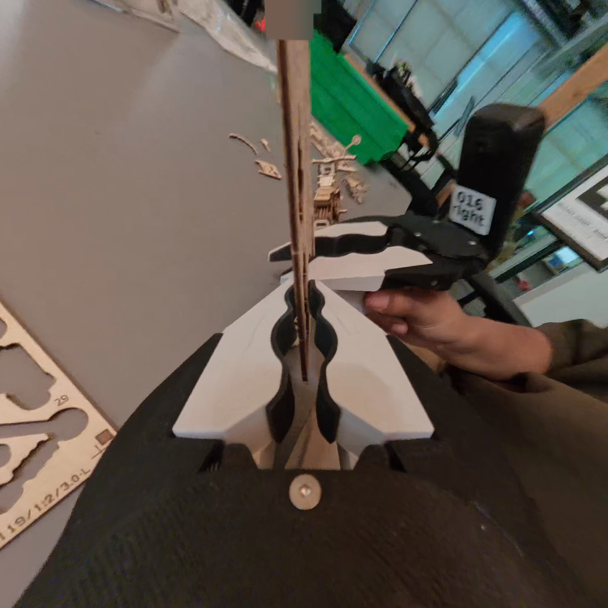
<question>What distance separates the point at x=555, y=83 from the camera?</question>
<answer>172.4 inches</answer>
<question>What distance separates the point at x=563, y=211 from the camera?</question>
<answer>28.4 inches</answer>
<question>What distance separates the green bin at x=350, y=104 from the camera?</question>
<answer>21.7 inches</answer>
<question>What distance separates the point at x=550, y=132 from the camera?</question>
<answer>173.7 inches</answer>
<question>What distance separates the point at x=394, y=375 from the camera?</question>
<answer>3.1 inches</answer>
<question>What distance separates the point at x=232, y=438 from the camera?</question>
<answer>2.5 inches</answer>
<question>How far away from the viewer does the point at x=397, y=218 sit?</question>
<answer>8.8 inches</answer>
